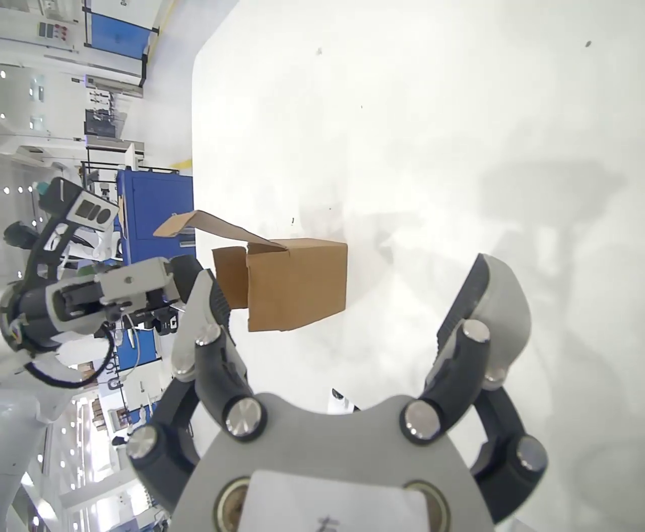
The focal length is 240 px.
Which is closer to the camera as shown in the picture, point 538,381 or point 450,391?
point 450,391

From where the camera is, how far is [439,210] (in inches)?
7.74

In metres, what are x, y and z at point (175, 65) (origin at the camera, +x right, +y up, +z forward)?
(-2.198, 2.688, 3.163)

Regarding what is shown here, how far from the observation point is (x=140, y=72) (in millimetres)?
4091

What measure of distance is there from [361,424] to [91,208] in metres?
0.31

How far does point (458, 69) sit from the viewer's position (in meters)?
0.18

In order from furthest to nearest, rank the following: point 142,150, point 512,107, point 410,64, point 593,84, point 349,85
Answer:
point 142,150
point 349,85
point 410,64
point 512,107
point 593,84

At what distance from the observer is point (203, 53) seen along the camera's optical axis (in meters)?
0.56

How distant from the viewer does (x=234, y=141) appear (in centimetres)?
45.9

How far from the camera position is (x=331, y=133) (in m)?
0.28

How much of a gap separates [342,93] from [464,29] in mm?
123

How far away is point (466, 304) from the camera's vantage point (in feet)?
0.27

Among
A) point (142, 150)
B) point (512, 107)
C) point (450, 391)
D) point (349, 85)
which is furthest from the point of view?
point (142, 150)

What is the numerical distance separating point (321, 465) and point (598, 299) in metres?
0.18

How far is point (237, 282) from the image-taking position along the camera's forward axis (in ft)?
0.80

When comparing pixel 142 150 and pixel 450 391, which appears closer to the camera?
pixel 450 391

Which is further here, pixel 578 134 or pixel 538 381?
pixel 538 381

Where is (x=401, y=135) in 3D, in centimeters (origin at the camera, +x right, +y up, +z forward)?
(6.2, 10.7, 21.5)

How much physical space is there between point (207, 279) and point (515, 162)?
0.20 meters

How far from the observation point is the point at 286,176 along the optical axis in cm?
34.3

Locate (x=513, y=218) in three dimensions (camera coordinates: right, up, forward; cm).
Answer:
(12.2, 2.6, 16.2)

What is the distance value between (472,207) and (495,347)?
0.451ft

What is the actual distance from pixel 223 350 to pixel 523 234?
186mm
